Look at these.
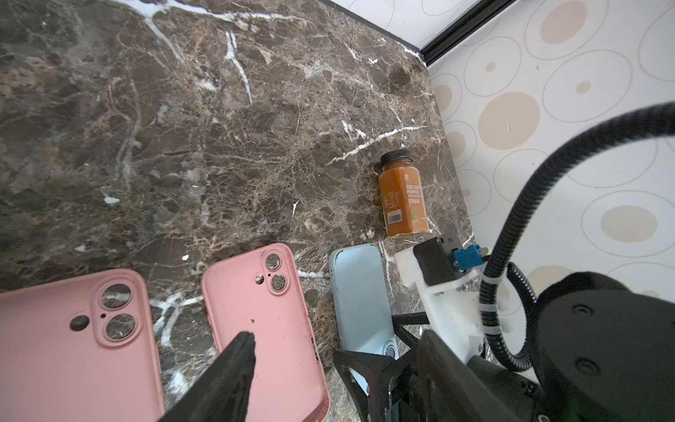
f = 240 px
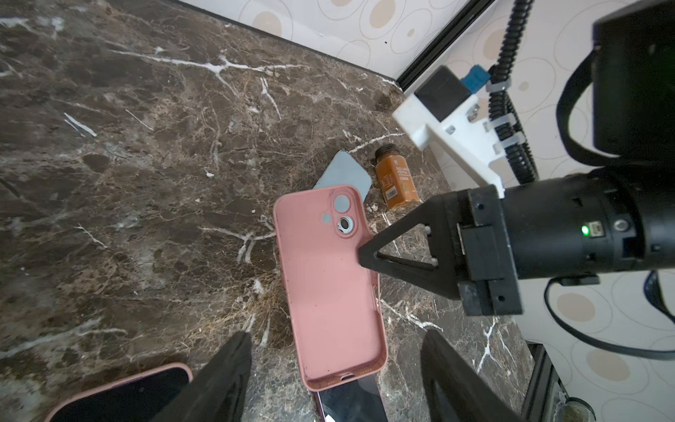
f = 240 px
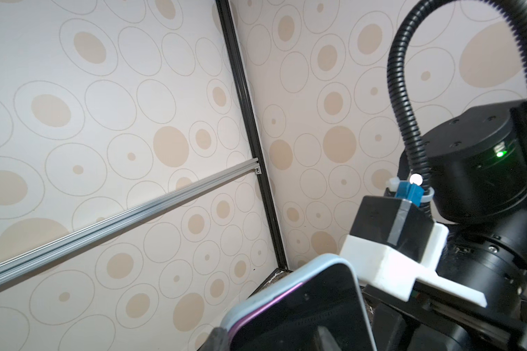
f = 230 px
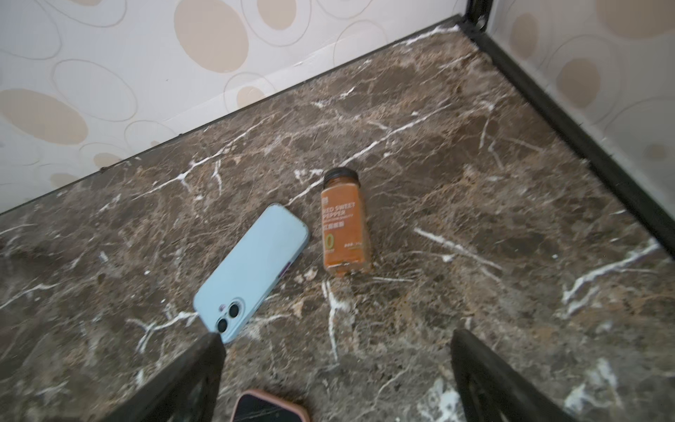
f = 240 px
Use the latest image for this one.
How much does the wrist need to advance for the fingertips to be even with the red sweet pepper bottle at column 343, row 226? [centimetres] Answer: About 13.7 centimeters, forward only.
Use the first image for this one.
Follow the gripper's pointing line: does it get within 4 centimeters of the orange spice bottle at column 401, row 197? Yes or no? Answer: no
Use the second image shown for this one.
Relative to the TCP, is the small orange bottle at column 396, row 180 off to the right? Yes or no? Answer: yes
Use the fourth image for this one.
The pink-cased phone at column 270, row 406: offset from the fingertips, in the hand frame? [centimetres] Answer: Move the gripper 5.9 centimeters to the left, 15.6 centimeters down and 5.3 centimeters forward.
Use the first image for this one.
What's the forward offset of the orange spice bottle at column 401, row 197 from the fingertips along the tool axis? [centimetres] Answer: 21.0 centimeters in the pointing direction.
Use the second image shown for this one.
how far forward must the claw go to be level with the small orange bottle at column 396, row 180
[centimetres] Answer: Looks like 30.7 centimeters.
